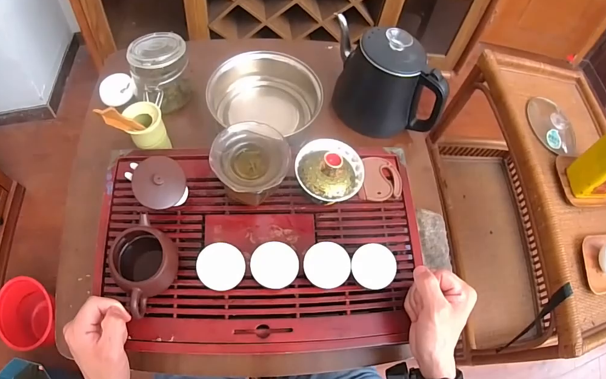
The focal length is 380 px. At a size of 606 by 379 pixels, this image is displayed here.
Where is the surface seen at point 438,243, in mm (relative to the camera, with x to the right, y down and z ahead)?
(201, 77, 523)

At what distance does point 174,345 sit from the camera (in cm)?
39.2

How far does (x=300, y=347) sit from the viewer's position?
1.362 ft

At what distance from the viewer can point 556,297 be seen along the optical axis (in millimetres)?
551

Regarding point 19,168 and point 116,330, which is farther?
point 19,168

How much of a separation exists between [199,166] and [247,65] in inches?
6.69

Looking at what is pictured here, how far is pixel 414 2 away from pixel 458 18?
0.737 feet

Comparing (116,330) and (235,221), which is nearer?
(116,330)

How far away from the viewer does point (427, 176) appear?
60.2 centimetres

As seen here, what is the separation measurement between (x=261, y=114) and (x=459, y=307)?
1.280 feet

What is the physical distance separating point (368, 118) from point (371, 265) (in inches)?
10.80

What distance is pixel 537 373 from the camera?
3.350ft

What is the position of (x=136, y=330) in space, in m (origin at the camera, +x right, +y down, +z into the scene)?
(-0.196, 0.169, 0.393)

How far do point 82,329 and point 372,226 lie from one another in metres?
0.373

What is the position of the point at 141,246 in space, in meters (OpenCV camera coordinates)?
(-0.214, 0.075, 0.461)

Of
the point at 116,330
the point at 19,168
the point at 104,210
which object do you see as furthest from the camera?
the point at 19,168

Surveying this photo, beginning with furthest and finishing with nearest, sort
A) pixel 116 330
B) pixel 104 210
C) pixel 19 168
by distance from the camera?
1. pixel 19 168
2. pixel 104 210
3. pixel 116 330

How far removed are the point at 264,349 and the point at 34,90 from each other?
4.109 feet

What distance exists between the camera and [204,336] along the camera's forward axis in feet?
1.309

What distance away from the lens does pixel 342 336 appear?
0.425m

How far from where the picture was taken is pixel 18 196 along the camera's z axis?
0.998m

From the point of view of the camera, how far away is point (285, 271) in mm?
407
